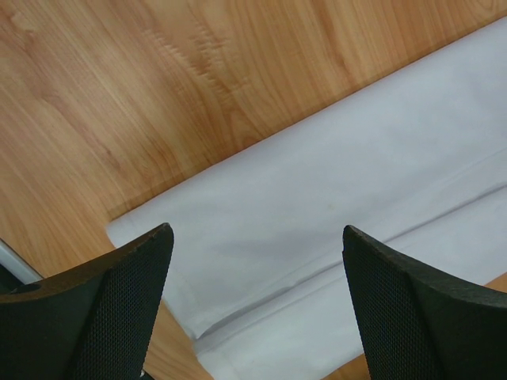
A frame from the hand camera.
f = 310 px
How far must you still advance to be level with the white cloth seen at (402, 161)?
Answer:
Around 0.099 meters.
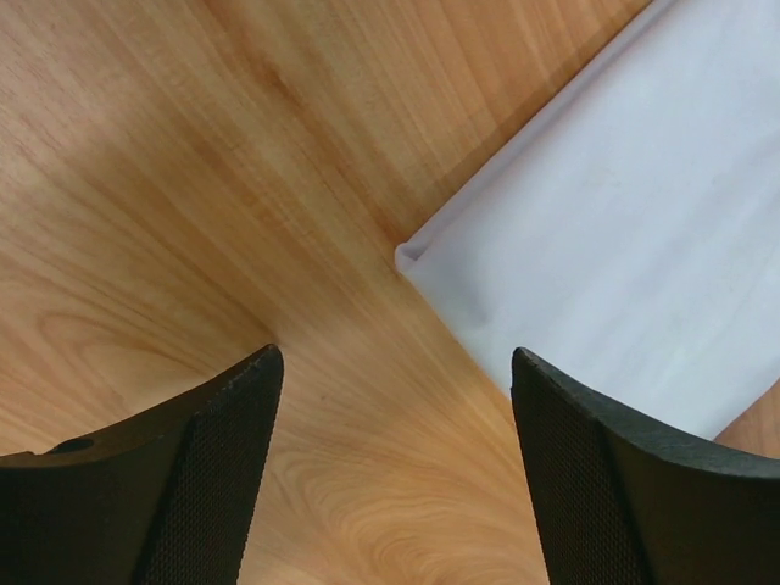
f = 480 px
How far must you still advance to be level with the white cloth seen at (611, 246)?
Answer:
Around 0.050 meters.
